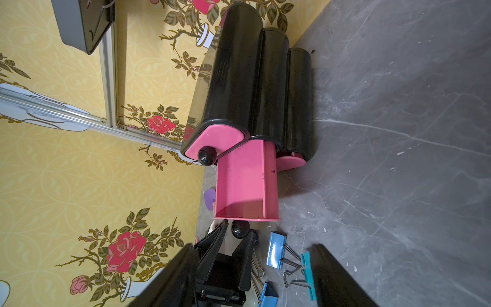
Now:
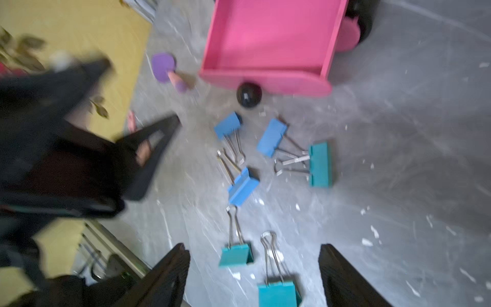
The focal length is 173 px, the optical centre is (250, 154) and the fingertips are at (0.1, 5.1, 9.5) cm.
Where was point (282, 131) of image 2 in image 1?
[282, 241]
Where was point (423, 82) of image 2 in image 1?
[364, 178]
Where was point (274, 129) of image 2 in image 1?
[275, 242]
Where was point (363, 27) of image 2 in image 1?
[302, 153]
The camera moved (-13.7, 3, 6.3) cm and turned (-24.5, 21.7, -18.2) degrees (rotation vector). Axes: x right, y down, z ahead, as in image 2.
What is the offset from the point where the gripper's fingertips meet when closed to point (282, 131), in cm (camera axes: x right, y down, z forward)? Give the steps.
Match in image 1: (282, 241)
Lens distortion: small
With the camera's turn undone = (282, 241) rotated by (24.5, -21.7, 18.2) degrees = (201, 157)
Shift in x = 201 - 282 = -81 px
Pixels from centre = 201 - 250 = -49 px
Depth = (focal length * move right - pixels from centre * move ahead) / shift = (173 * (-13.7) - (-49) * 6.3) / (-81) = (-2370.1 - (-308.7)) / (-81) = -2061.4 / (-81) = 25.4 cm
Right of the camera ≈ 4.8 cm
Down from the camera ≈ -3.2 cm
From the fingertips = (right, down, depth) - fingertips = (4.8, -3.2, 25.4) - (0.1, 5.1, 9.5) = (4.7, -8.3, 15.9) cm
Between the fingers? no
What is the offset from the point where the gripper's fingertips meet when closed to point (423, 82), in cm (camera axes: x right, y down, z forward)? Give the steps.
Match in image 1: (364, 178)
Lens distortion: small
With the camera's turn undone = (364, 178) rotated by (24.5, -21.7, 18.2) degrees = (286, 125)
Shift in x = 286 - 423 = -137 px
Pixels from centre = 286 - 250 = 36 px
Depth = (focal length * move right - pixels from centre * move ahead) / shift = (173 * (-13.7) - 36 * 6.3) / (-137) = (-2370.1 - 226.8) / (-137) = -2596.9 / (-137) = 19.0 cm
Right of the camera ≈ 19.0 cm
Down from the camera ≈ -7.4 cm
From the fingertips = (right, down, depth) - fingertips = (19.0, -7.4, 19.0) - (0.1, 5.1, 9.5) = (18.9, -12.5, 9.5) cm
Between the fingers? no
